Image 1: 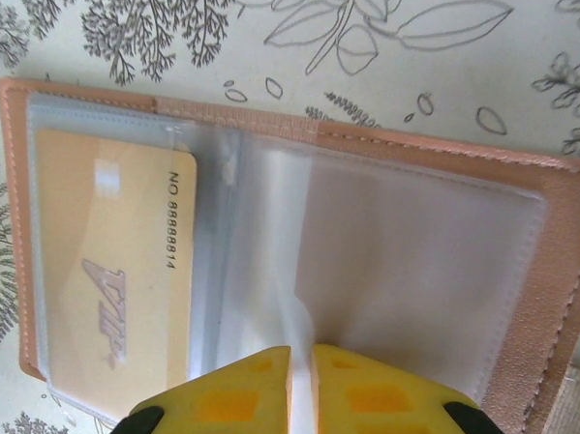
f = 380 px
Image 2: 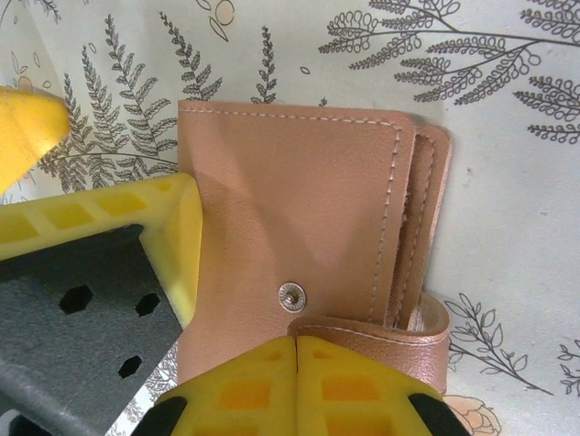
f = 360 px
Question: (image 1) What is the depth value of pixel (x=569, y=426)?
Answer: 0.079 meters

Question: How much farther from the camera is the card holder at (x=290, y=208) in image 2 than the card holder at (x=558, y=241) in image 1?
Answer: 0.027 meters

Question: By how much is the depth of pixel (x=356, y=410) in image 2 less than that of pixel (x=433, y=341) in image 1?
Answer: 0.027 meters

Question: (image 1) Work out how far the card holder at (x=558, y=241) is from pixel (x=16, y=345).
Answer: 0.183 meters

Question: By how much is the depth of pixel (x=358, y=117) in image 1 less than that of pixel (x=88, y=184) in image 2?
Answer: 0.079 meters

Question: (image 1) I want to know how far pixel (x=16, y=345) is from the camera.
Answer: 0.148 meters

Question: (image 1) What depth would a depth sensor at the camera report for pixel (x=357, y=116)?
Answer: 0.084 meters

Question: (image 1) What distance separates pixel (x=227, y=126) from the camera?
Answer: 0.095 meters

